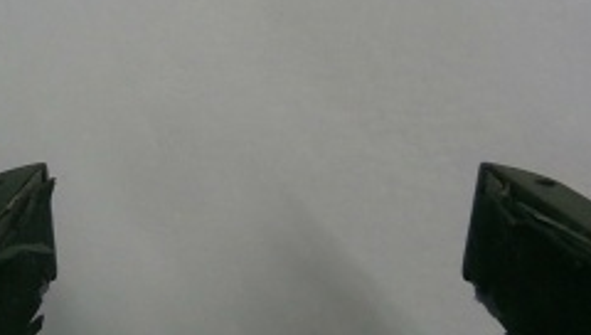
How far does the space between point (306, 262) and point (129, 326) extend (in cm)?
5.1

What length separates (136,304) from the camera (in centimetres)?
14.2

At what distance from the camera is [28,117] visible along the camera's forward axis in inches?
6.23

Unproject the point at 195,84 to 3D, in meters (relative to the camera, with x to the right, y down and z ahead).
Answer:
(-0.032, -0.026, 0.166)

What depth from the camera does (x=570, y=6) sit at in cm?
18.3

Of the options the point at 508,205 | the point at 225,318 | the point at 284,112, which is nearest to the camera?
the point at 508,205

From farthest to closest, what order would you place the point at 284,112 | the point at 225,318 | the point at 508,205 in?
the point at 284,112, the point at 225,318, the point at 508,205

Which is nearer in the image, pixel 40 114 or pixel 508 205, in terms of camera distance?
pixel 508 205

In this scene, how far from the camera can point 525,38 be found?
0.584ft

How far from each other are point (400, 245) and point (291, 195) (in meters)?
0.032

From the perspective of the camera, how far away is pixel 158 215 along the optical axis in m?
0.151

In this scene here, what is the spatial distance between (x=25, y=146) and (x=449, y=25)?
138 millimetres

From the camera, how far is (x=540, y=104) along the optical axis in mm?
170

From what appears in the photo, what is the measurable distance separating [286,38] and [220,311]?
0.287ft

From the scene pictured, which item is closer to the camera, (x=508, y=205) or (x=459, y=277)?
(x=508, y=205)

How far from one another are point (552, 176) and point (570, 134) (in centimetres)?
1.5

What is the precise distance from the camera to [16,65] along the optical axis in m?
0.164

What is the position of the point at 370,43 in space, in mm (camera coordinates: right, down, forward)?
(23, -39, 175)

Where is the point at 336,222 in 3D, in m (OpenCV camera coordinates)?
(0.011, 0.016, 0.154)

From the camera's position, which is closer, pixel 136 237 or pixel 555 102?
pixel 136 237

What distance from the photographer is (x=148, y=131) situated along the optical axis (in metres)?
0.160

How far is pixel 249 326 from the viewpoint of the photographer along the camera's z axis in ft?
0.469

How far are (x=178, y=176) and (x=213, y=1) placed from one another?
62 mm
